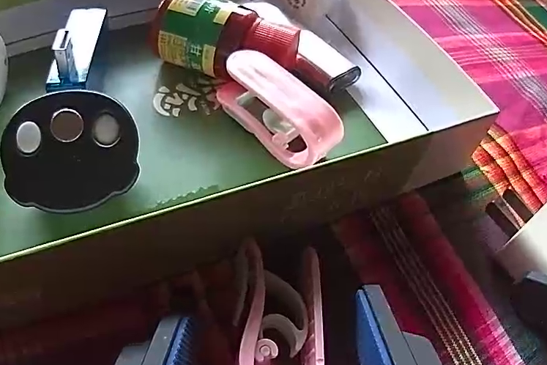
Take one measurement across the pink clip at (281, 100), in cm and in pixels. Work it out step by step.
Real span: about 2.6 cm
Opposite edges: (253, 134), (299, 80)
Apparent span = sqrt((299 - 253)^2 + (134 - 80)^2) = 71 px
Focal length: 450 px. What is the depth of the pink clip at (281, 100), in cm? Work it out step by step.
Distance = focal length * real span / apparent span = 450 * 2.6 / 71 = 16.5 cm
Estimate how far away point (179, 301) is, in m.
0.13
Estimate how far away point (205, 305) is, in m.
0.13
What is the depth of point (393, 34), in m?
0.19
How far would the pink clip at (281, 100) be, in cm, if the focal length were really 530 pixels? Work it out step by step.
Distance = focal length * real span / apparent span = 530 * 2.6 / 71 = 19.4 cm
